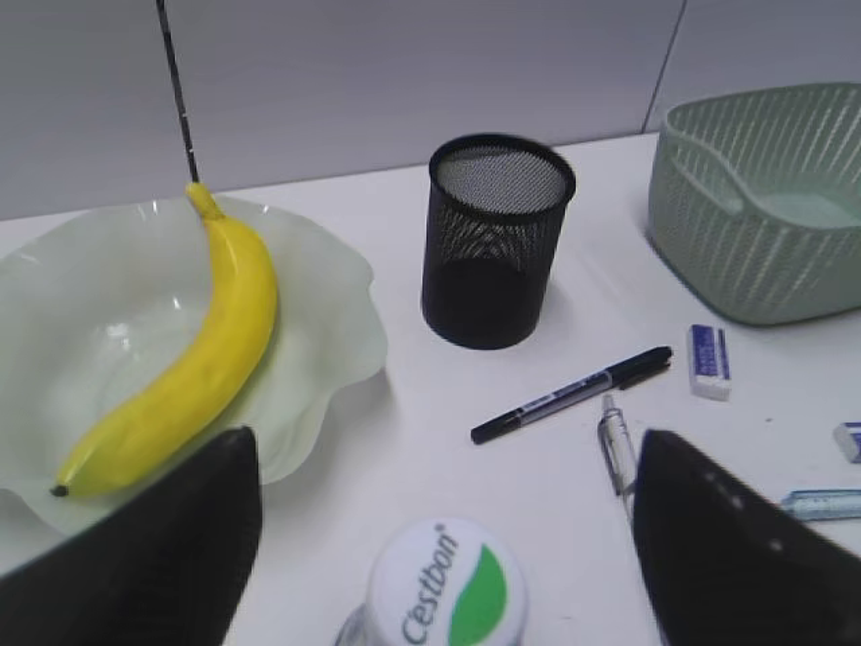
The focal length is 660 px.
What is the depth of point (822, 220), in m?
0.516
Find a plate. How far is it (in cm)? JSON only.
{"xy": [105, 295], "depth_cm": 39.0}
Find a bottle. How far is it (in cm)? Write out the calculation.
Position in the image: (447, 586)
Endpoints: (370, 582), (523, 582)
Apparent size = 523 − 370 = 153 px
Actual size ≈ 3.0 cm
Depth = focal length × actual size / apparent size = 660 × 3.0 / 153 = 12.9 cm
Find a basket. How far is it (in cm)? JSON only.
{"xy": [721, 171], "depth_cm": 39.0}
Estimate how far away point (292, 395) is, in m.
0.368
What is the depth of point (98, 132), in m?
0.453
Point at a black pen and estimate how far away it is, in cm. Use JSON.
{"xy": [632, 370], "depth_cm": 39.6}
